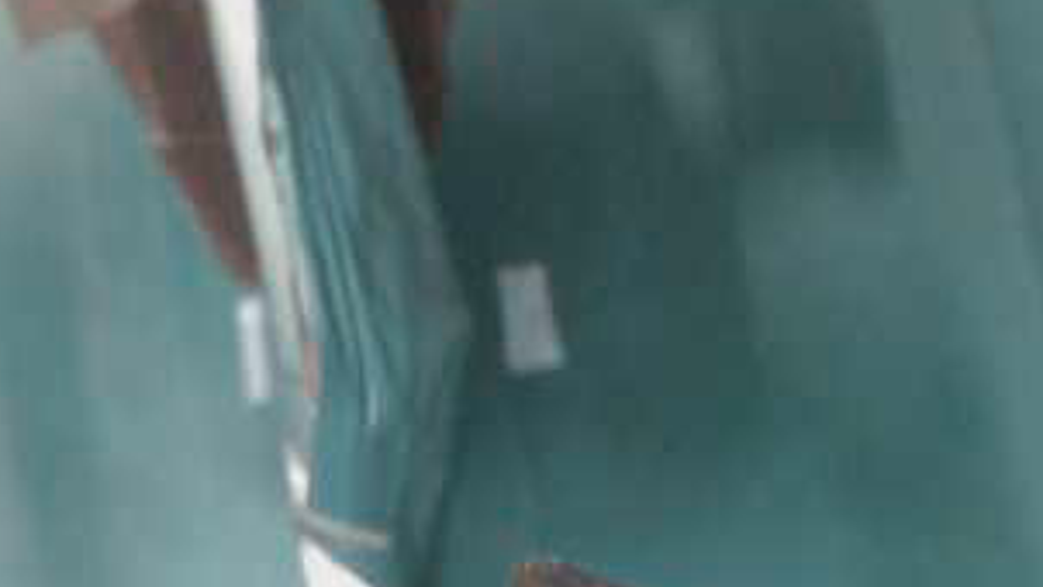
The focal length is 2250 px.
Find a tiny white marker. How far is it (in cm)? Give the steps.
Pixel: (530, 315)
Opposite edges: (518, 263), (537, 375)
Size in pixels = √((537 - 518)² + (375 - 263)²) = 114 px
Actual size ≈ 2.0 cm
Depth = focal length · actual size / size in pixels = 2250 · 2.0 / 114 = 39.5 cm
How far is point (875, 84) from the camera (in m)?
0.390
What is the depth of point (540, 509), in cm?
37.7
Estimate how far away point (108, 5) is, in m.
0.310
